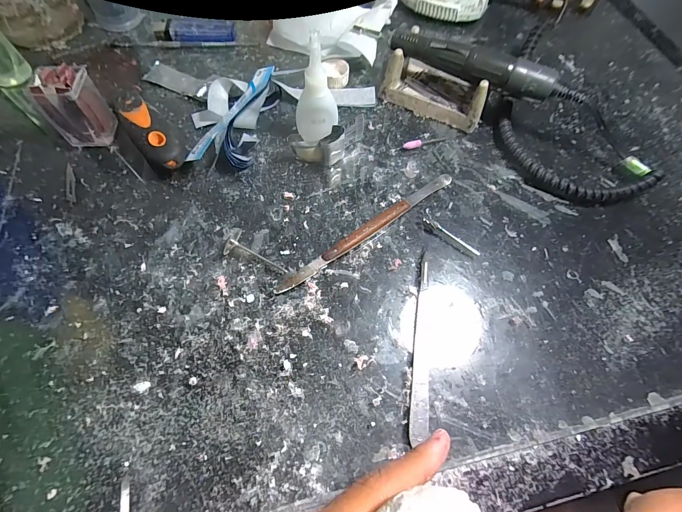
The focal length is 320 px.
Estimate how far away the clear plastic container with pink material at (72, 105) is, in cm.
25.7
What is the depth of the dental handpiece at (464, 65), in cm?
27.3
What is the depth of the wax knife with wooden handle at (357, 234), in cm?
24.9
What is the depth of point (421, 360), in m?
0.21
